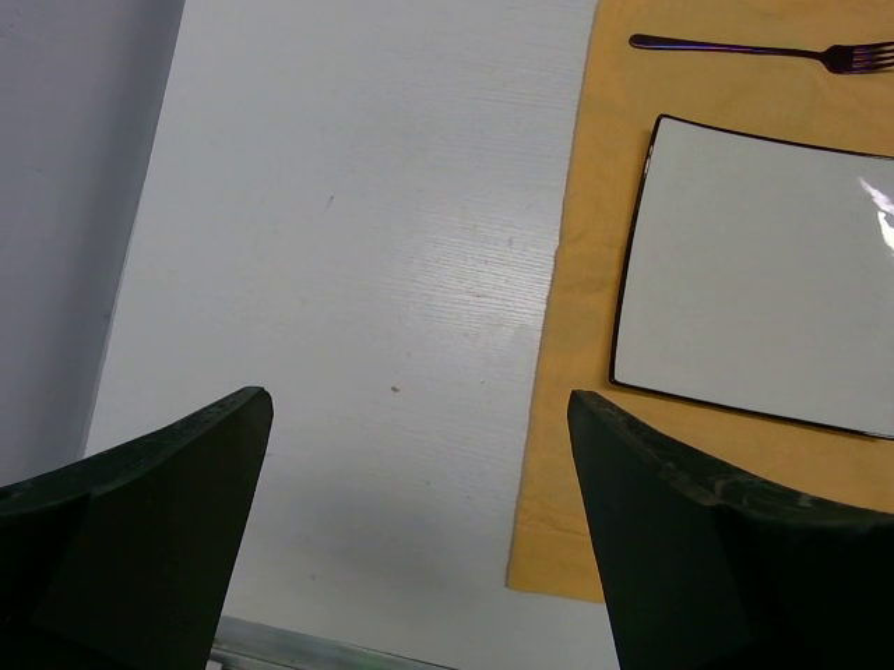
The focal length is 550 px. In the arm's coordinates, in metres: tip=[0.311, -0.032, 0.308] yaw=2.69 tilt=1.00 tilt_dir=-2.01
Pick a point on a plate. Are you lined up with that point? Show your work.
Plate: at (756, 303)
Going straight down, the gripper lands at: (439, 404)
Error right in the picture ~ 0.246 m
Error up in the picture ~ 0.077 m
Picture right, in the arm's axes = (cos(yaw), sin(yaw)) = (cos(2.69), sin(2.69)) = (-0.900, 0.436)
Picture up, in the arm's axes = (-sin(yaw), cos(yaw)) = (-0.436, -0.900)
Move = error right * picture right + error up * picture up = 0.246 * (-0.900, 0.436) + 0.077 * (-0.436, -0.900) = (-0.255, 0.038) m
Goal = tip + move = (0.311, -0.032) + (-0.255, 0.038) = (0.056, 0.006) m
Length of the move = sqrt((-0.255)**2 + 0.038**2) = 0.258 m
Lined up (within 0.02 m)? 0.258 >= 0.02, so no
